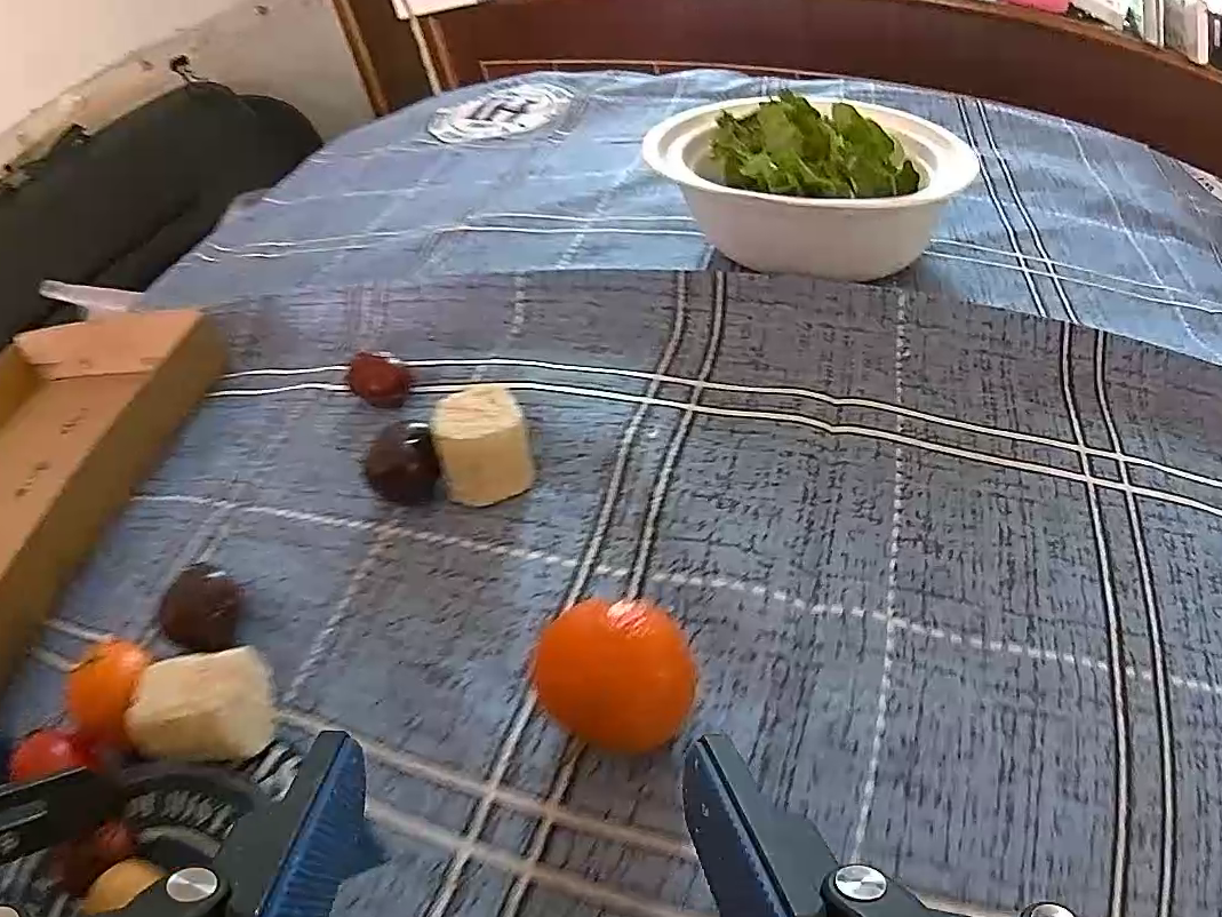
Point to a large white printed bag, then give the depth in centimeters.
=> No large white printed bag in view.
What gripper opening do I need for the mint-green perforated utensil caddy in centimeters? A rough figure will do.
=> Mint-green perforated utensil caddy not found.
